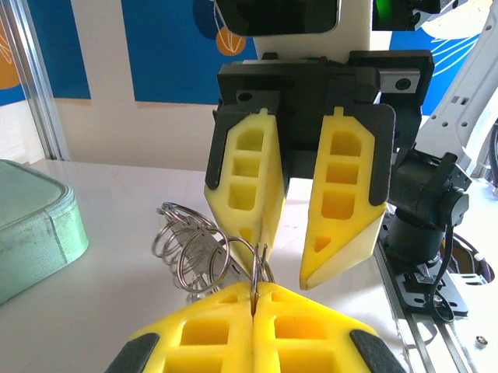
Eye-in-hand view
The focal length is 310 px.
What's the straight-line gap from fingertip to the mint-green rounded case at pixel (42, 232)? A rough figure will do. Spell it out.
thirty-six centimetres
